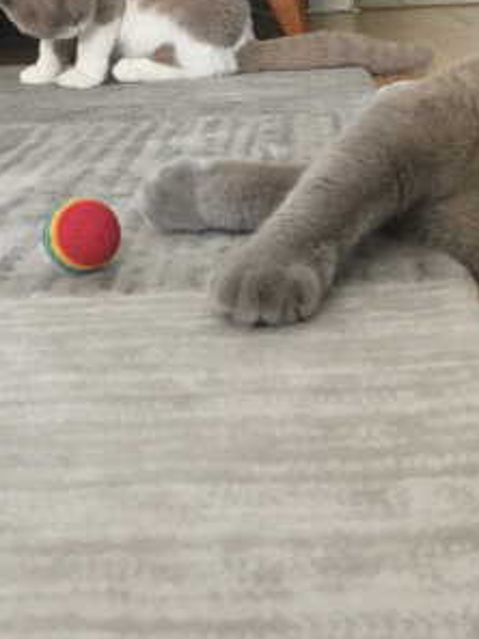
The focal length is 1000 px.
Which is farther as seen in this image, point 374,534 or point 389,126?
point 389,126

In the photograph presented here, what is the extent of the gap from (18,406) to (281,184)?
1.43 feet

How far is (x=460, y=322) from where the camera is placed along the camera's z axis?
0.77m

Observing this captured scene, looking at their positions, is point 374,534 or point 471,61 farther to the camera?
point 471,61

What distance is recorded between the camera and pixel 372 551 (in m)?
0.50

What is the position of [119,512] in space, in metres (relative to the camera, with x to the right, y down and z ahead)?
(-0.06, 0.10, 0.55)

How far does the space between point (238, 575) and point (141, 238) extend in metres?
0.57

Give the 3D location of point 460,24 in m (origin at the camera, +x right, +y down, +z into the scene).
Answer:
(0.66, -0.88, 2.95)

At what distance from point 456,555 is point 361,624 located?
7cm

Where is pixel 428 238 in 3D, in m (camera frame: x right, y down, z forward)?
(0.18, -0.08, 0.95)

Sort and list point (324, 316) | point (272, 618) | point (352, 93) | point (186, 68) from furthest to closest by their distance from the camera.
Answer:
point (186, 68), point (352, 93), point (324, 316), point (272, 618)

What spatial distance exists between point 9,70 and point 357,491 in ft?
6.60

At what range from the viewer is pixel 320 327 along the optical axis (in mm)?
776

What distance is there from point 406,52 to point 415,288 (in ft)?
4.29

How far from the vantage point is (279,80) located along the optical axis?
6.51ft

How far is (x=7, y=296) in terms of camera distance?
875 millimetres

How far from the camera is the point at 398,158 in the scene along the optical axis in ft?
2.97

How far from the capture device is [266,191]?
1.01 m

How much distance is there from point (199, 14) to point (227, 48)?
11cm

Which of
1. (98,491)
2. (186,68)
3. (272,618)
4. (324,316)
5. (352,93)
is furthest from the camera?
(186,68)

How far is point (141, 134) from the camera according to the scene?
151 cm

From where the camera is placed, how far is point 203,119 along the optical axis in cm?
162
